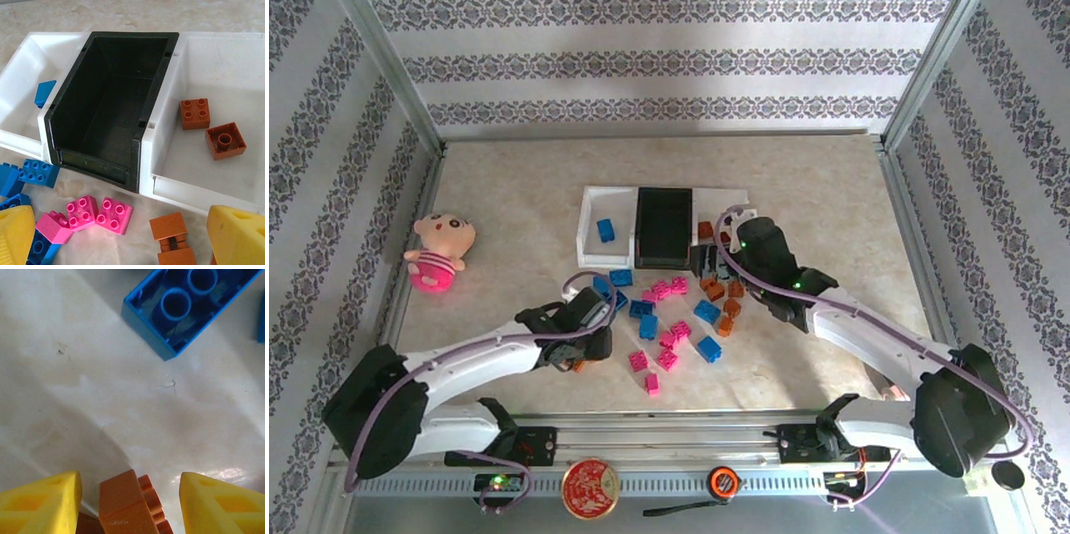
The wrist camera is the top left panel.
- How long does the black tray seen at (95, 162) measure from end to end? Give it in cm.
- close to 18.3 cm
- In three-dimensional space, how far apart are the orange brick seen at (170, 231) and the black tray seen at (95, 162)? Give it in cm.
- ~10.5 cm
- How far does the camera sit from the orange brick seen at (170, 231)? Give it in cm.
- Its depth is about 20.1 cm.
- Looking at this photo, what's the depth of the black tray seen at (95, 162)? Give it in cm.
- Estimated at 24.5 cm.
